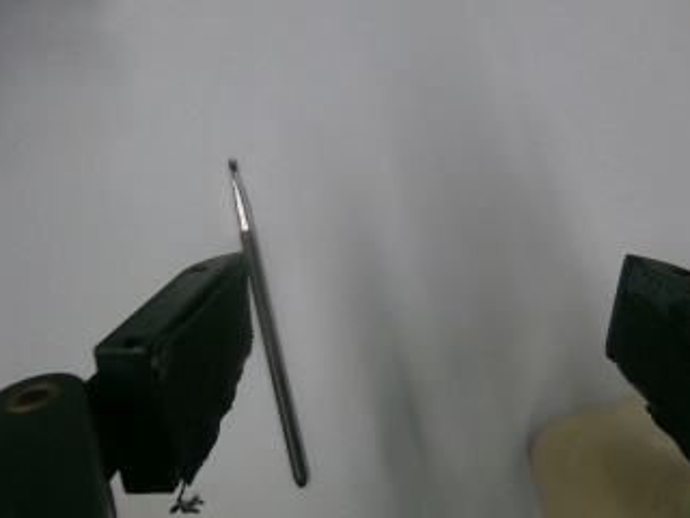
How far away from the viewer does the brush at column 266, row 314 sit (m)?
Estimated at 0.217 metres.
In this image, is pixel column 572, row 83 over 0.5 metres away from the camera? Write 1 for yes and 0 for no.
0
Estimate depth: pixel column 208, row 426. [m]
Roughly 0.078 metres.
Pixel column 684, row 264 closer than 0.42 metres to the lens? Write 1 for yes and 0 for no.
1
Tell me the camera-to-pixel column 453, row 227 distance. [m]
Roughly 0.233 metres from the viewpoint.
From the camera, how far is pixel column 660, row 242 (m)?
The camera is 0.239 metres from pixel column 660, row 242.
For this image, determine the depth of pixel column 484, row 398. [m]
Pixel column 484, row 398 sits about 0.216 metres away.
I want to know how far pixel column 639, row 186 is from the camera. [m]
Around 0.245 metres.
